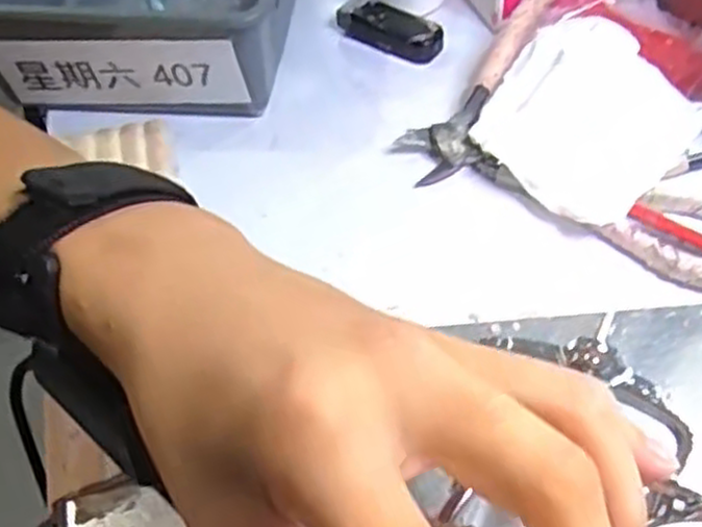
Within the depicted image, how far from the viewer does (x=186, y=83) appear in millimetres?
403

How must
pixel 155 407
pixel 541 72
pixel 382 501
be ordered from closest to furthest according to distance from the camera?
pixel 382 501 → pixel 155 407 → pixel 541 72

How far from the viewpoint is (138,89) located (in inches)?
16.13

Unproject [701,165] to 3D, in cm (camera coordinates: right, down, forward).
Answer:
(16.9, -4.8, 36.8)

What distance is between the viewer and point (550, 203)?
352 millimetres

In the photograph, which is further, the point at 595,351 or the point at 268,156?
the point at 268,156

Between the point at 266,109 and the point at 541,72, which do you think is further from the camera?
the point at 266,109

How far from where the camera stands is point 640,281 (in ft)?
1.099

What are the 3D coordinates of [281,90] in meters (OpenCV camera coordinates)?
(-0.034, -0.090, 0.425)

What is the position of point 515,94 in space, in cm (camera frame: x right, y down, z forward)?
(7.9, -8.1, 37.6)

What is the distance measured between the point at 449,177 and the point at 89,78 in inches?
7.14

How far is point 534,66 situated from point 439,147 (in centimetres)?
6.1

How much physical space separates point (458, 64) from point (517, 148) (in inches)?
4.05

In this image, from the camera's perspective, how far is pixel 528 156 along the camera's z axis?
1.188 feet

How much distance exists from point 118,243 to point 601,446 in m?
0.139

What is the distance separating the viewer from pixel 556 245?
0.355 metres

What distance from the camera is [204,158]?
15.93 inches

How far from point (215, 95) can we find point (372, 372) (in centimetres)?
26.8

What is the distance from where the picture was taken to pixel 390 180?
0.389 meters

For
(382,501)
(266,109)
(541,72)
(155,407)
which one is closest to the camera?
(382,501)

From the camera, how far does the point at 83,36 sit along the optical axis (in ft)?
1.254

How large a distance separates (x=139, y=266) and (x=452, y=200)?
19.2cm
